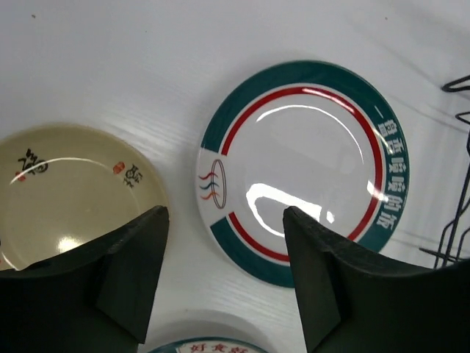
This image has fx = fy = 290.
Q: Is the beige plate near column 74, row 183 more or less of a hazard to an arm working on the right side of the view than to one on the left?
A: Less.
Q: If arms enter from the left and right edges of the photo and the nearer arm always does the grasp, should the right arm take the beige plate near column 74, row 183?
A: No.
